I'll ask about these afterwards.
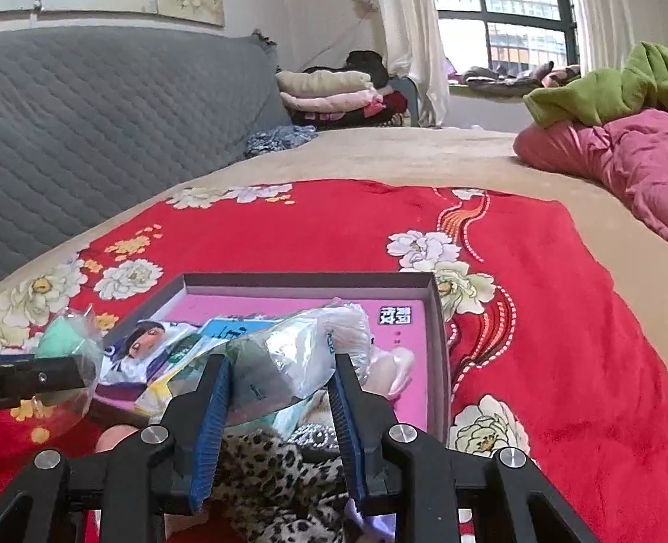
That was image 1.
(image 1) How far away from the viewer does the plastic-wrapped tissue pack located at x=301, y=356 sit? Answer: ~111 mm
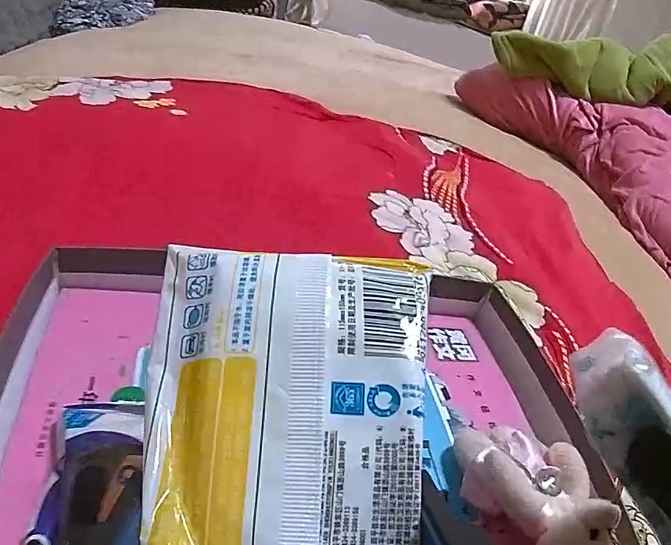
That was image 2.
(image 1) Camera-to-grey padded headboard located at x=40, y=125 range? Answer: ~577 mm
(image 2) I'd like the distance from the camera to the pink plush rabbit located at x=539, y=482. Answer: ~193 mm
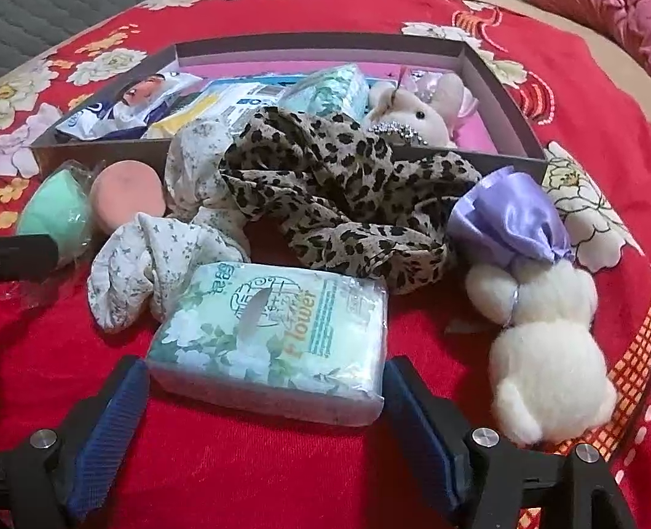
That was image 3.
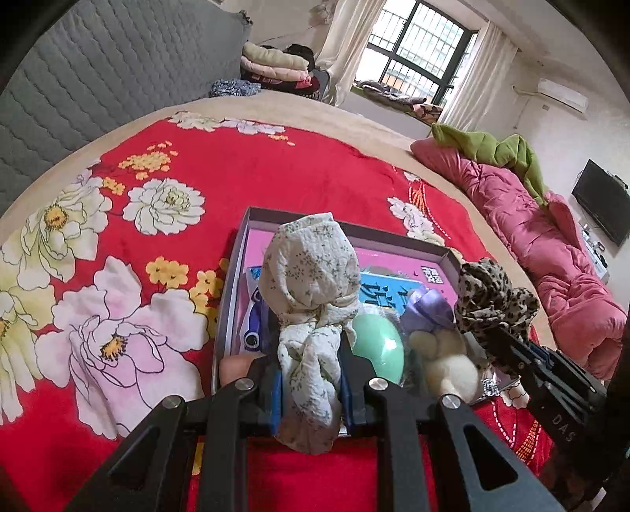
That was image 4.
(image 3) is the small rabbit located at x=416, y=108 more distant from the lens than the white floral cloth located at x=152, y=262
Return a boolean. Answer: true
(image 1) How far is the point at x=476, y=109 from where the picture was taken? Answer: ~2516 mm
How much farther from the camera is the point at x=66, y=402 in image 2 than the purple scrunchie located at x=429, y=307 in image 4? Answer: 41 mm
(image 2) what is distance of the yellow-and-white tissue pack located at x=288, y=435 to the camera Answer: ~102 mm
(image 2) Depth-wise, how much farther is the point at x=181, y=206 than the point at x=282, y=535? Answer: ~279 mm
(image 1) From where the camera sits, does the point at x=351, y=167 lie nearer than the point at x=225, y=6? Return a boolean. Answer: true
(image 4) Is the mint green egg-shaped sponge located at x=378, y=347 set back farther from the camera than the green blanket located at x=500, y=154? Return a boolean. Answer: false
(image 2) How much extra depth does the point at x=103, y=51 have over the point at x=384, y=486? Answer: ~670 mm
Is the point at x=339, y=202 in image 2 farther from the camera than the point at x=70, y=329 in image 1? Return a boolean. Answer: true
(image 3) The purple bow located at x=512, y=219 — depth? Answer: ~119 mm
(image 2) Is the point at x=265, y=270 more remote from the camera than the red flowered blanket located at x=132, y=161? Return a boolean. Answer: false
